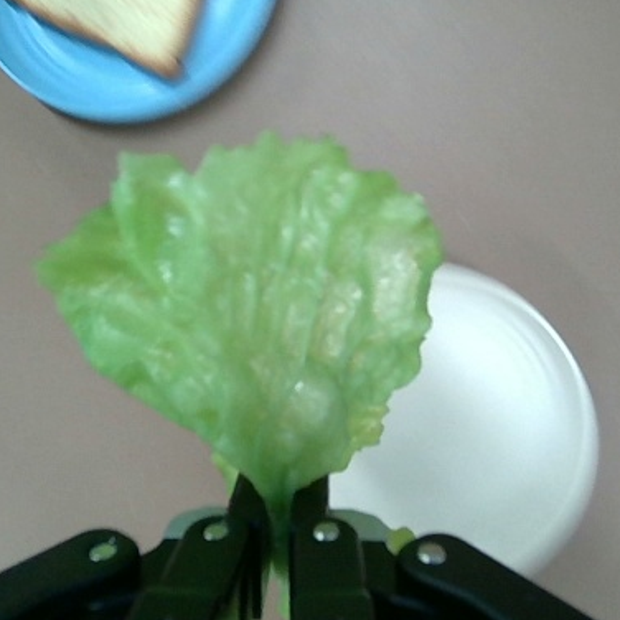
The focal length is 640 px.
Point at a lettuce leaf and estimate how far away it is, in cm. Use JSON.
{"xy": [246, 291], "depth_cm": 13.9}
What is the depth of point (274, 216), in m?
0.144
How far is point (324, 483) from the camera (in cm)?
13.9
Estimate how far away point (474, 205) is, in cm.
38.3
